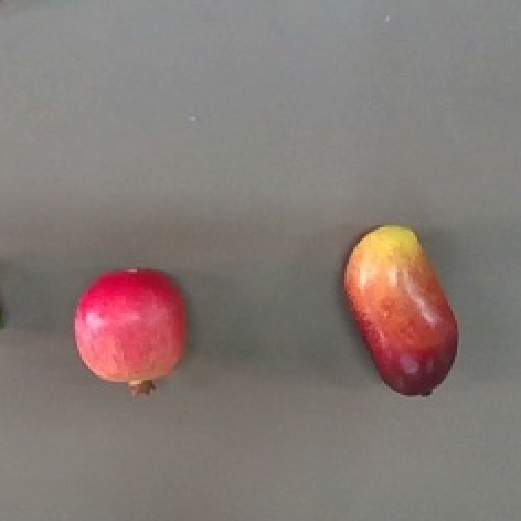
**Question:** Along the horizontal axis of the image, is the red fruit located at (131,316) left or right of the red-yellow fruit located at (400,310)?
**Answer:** Left

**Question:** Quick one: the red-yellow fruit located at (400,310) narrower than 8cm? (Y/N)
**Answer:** Y

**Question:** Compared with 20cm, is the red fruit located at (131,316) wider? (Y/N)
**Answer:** N

